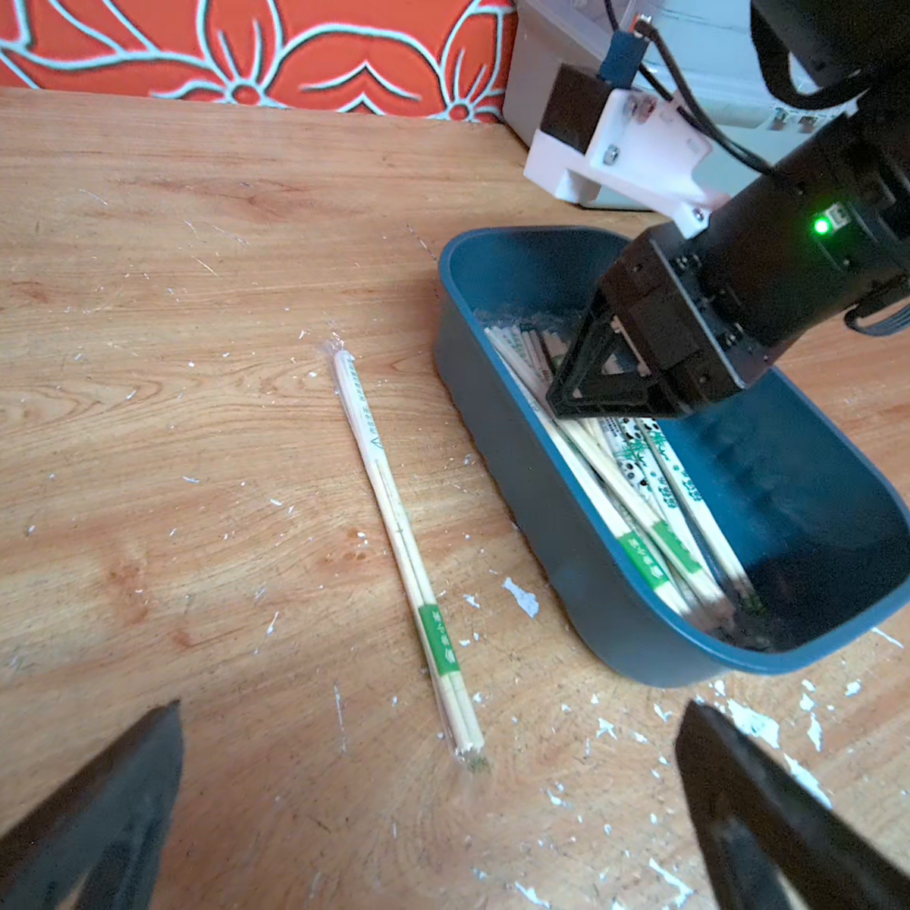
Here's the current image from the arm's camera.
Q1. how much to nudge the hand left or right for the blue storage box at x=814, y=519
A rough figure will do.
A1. 0.20 meters to the right

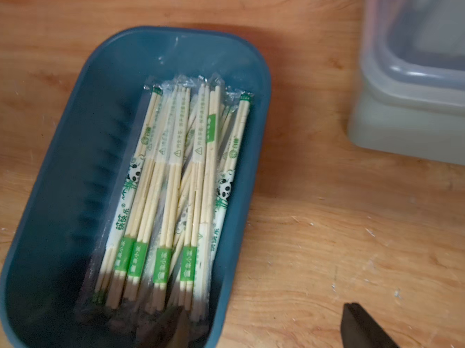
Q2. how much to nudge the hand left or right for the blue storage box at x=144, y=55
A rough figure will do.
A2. 0.13 meters to the left

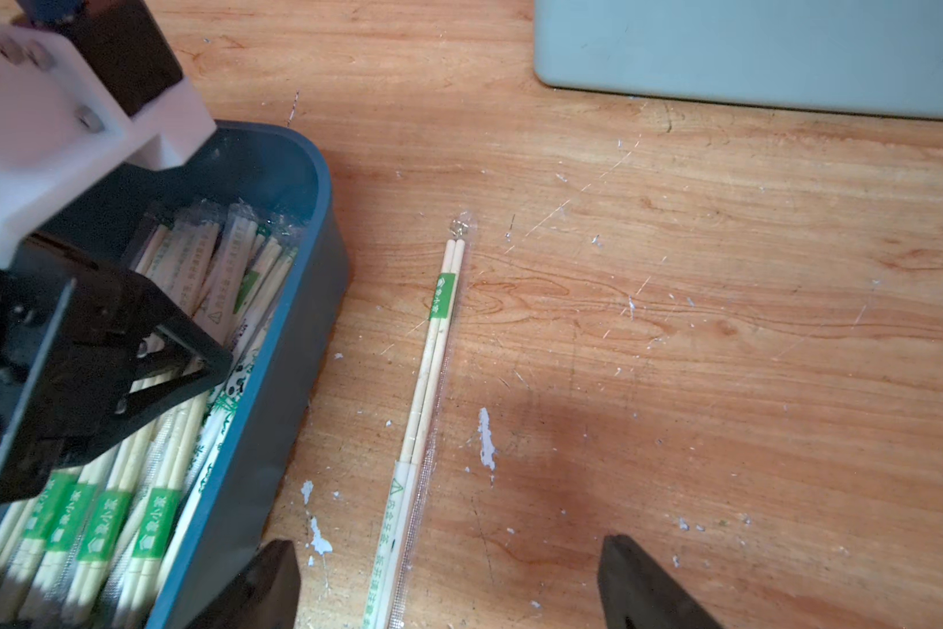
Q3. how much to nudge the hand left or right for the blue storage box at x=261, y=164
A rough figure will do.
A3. 0.11 meters to the left

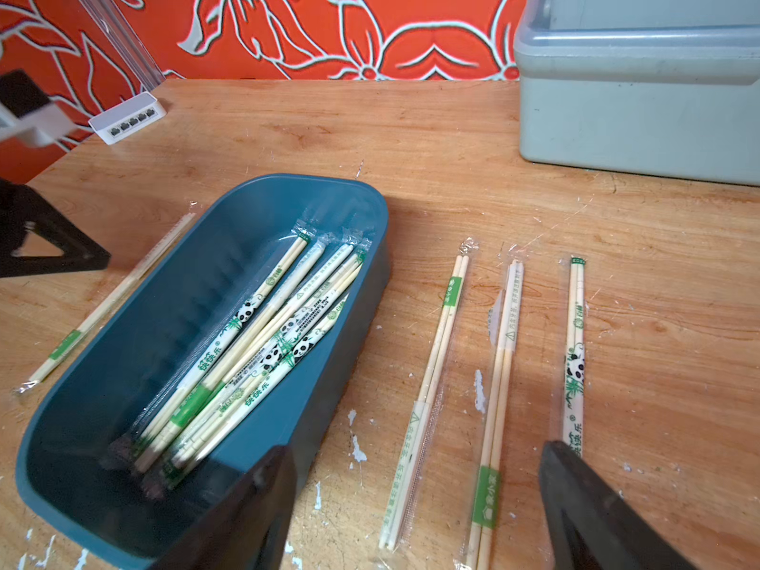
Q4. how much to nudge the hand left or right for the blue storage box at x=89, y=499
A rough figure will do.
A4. 0.19 meters to the left

